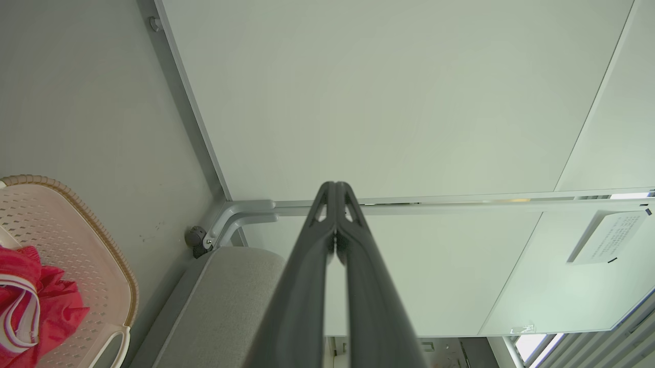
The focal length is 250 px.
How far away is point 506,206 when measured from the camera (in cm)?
88.3

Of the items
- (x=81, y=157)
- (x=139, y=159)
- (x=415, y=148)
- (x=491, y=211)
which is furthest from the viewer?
(x=491, y=211)

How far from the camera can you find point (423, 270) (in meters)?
1.101

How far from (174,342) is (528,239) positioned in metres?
1.218

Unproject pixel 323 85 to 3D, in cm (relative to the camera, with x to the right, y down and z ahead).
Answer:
(-1.2, -24.6, 68.0)

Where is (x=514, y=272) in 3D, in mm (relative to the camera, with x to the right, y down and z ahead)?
(827, 426, 1084)

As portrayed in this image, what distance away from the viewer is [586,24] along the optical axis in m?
0.554

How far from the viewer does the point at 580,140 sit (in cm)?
72.0

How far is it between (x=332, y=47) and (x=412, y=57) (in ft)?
0.664

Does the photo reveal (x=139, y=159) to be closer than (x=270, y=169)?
Yes

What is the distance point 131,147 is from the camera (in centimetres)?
58.5

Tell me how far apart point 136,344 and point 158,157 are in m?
0.463

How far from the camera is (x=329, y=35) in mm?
610

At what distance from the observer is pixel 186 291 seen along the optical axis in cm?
63.1

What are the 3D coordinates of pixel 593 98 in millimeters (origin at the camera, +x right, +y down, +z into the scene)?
(728, -213, 649)

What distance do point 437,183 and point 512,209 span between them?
0.318 meters

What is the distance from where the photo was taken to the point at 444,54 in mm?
618

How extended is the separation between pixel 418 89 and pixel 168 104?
2.315 feet

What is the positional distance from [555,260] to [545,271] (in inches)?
2.89

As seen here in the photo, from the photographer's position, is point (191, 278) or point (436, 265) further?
point (436, 265)

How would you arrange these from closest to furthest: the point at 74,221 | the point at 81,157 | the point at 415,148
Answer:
the point at 74,221 < the point at 81,157 < the point at 415,148

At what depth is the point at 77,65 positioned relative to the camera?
0.459 meters

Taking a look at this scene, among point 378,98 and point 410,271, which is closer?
point 378,98
